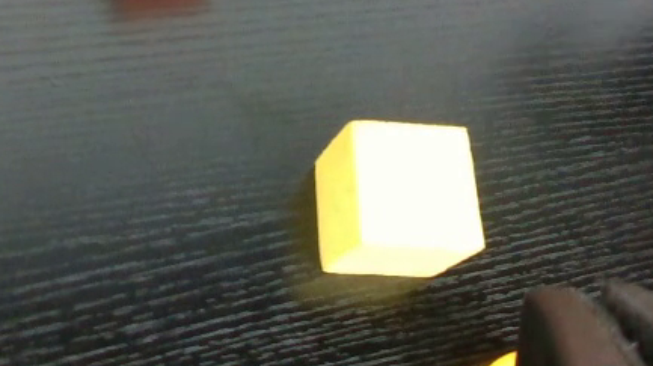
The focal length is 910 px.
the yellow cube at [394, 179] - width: 4.9 cm
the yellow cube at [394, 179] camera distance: 25.8 cm
